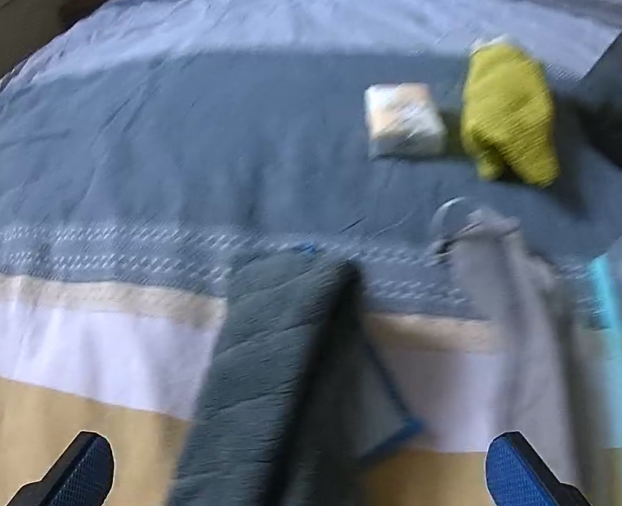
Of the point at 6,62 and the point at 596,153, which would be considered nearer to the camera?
the point at 596,153

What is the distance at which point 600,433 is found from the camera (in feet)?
0.598

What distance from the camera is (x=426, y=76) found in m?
0.418

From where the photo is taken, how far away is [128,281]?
0.853 ft

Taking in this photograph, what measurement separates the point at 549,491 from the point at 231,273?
21.5cm

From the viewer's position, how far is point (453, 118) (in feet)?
1.194

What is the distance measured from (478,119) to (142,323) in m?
0.251

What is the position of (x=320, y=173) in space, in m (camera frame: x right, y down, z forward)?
(0.007, -0.057, 0.318)

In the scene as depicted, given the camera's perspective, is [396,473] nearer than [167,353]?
Yes

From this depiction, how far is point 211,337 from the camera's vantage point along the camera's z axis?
0.234 metres

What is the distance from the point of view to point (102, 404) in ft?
0.685

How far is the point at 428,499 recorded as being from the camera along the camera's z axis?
17.4 centimetres

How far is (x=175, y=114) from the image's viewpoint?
15.40 inches

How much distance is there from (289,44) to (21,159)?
32.2 centimetres

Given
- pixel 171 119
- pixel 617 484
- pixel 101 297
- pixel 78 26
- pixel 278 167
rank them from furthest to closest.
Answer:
pixel 78 26 > pixel 171 119 > pixel 278 167 > pixel 101 297 > pixel 617 484

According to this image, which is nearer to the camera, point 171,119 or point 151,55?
point 171,119

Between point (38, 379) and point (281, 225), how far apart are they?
0.180 meters

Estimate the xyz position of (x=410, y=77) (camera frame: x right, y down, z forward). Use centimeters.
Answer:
(9.9, -17.9, 41.8)

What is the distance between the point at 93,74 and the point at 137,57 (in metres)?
0.062

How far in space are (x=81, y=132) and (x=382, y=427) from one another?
388 mm

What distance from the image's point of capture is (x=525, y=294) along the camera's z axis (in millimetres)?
204

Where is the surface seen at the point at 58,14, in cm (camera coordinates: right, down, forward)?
(-94.6, -96.2, 133.9)

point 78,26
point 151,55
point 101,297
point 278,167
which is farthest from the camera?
point 78,26
